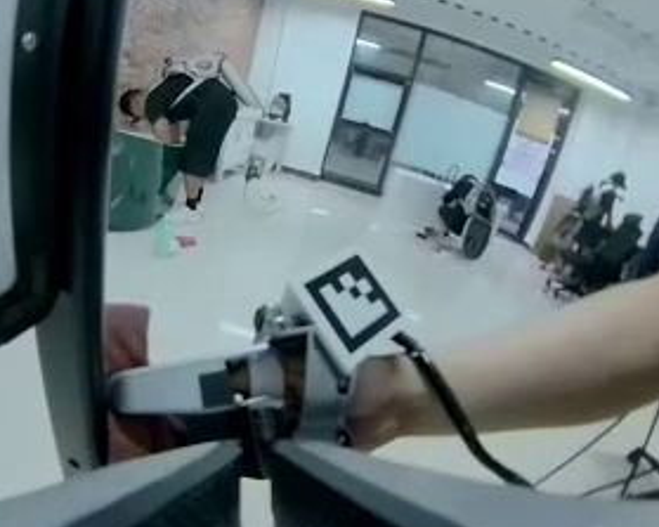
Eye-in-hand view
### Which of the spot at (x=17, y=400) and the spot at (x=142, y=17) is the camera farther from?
The spot at (x=142, y=17).

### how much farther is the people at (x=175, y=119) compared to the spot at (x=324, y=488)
Around 1.80 m.

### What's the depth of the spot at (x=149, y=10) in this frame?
Around 1.98 m.

